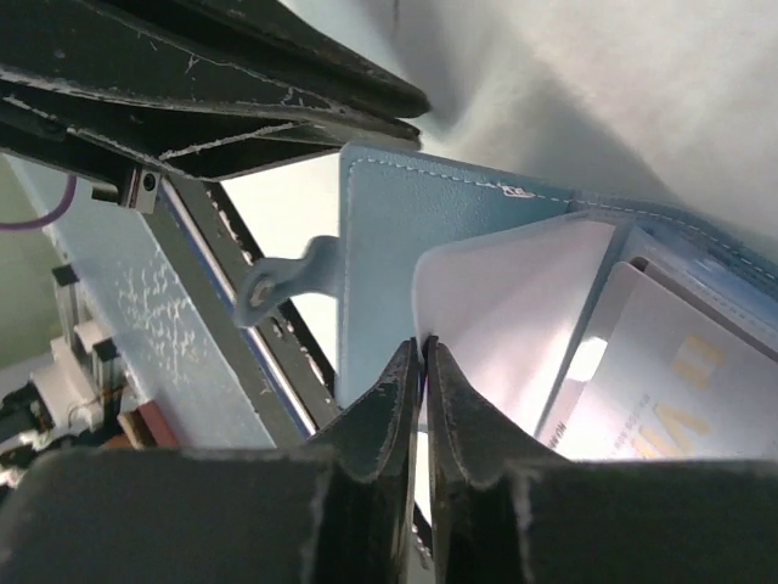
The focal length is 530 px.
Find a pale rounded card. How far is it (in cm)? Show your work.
Location: (516, 304)
Opposite edges: (417, 267), (574, 330)
Span in pixels = √((574 − 417)² + (330 − 267)²) = 169 px
Actual span ≈ 4.7 cm
Distance = focal length × actual span / span in pixels = 530 × 4.7 / 169 = 14.7 cm
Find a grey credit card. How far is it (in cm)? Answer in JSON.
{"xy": [698, 389], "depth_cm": 12.3}
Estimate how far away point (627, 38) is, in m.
0.119
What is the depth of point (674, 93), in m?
0.117
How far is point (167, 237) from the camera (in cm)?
38.3
